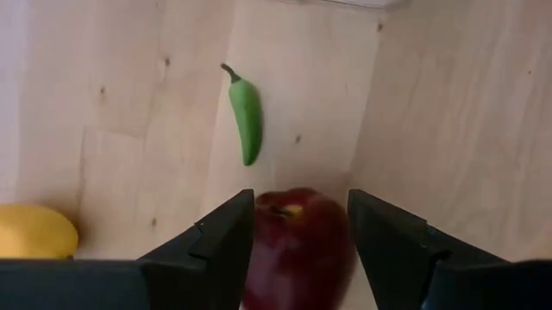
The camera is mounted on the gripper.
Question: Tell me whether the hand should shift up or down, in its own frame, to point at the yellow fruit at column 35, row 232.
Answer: down

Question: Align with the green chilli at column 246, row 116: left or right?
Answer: left

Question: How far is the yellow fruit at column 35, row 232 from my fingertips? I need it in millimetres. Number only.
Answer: 173

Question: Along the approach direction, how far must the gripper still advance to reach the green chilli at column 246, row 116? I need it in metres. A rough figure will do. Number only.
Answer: 0.08

